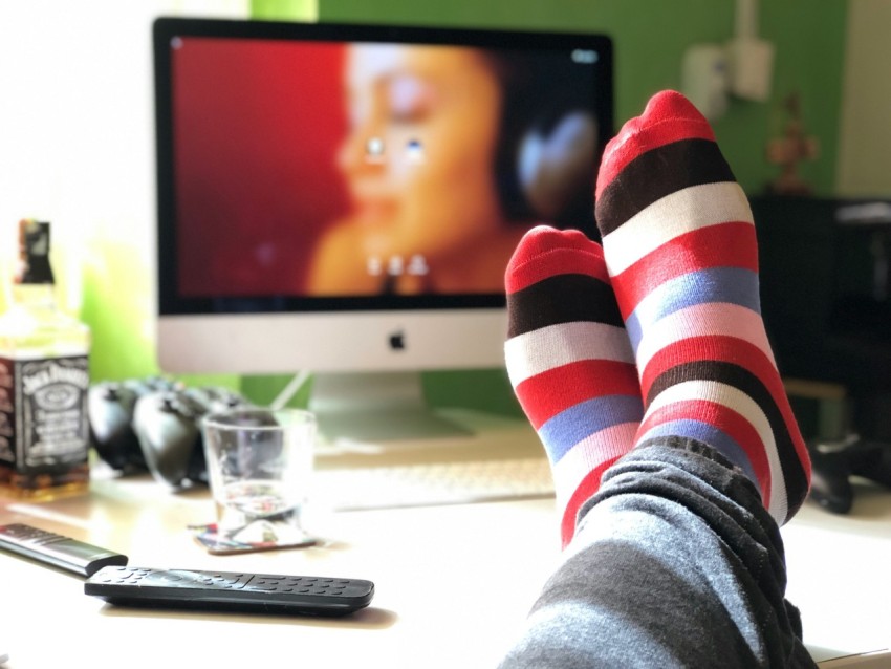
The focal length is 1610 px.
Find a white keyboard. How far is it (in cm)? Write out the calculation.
Location: (434, 484)
Edge pixels: (317, 491), (551, 478)
Span in the image = √((551 - 317)² + (491 - 478)²) = 234 px
True span ≈ 20.5 cm
Depth = focal length × true span / span in the image = 1610 × 20.5 / 234 = 141.0 cm
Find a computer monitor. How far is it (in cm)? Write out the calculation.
Location: (361, 194)
Edge pixels: (159, 266), (612, 103)
Span in the image = √((612 - 159)² + (266 - 103)²) = 481 px
True span ≈ 48.3 cm
Depth = focal length × true span / span in the image = 1610 × 48.3 / 481 = 161.7 cm
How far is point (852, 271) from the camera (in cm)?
202.4
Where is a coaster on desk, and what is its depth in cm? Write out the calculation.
Location: (252, 538)
Edge pixels: (195, 538), (318, 539)
Span in the image = √((318 - 195)² + (539 - 538)²) = 123 px
True span ≈ 9.5 cm
Depth = focal length × true span / span in the image = 1610 × 9.5 / 123 = 124.3 cm
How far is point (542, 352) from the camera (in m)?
1.370
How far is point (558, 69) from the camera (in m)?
1.666
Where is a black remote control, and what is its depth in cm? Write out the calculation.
Location: (231, 591)
Edge pixels: (84, 585), (373, 596)
Span in the image = √((373 - 84)² + (596 - 585)²) = 289 px
True span ≈ 19.7 cm
Depth = focal length × true span / span in the image = 1610 × 19.7 / 289 = 109.7 cm
